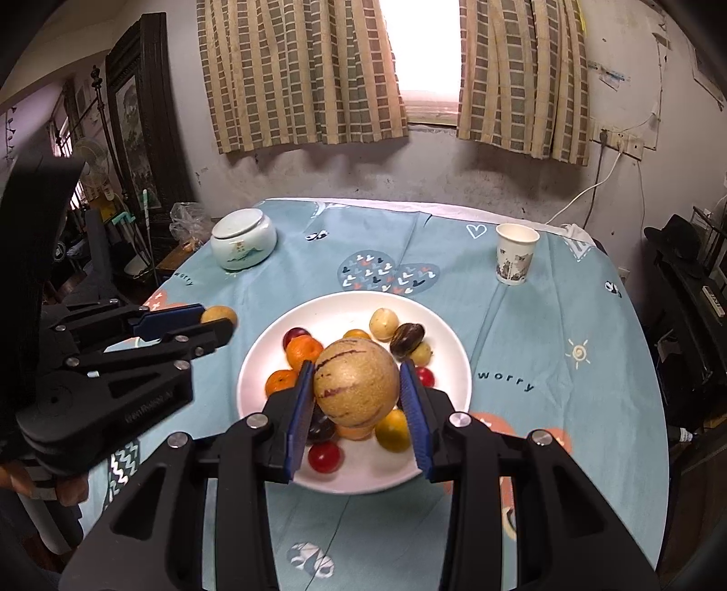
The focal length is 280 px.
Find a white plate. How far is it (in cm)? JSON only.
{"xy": [369, 468], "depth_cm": 23.0}
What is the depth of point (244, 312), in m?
0.412
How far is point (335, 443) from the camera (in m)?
0.233
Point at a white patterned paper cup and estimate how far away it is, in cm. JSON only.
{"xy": [516, 245], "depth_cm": 35.7}
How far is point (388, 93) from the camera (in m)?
0.765
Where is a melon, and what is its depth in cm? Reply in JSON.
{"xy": [357, 374], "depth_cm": 10.5}
